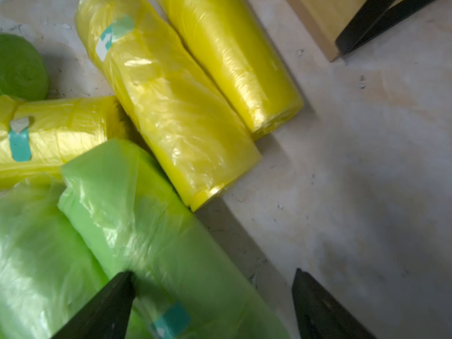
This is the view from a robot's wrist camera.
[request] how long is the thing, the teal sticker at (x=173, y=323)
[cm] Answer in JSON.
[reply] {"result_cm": 1.8}
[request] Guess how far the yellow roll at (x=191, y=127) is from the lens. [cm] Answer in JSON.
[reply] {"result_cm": 10.1}
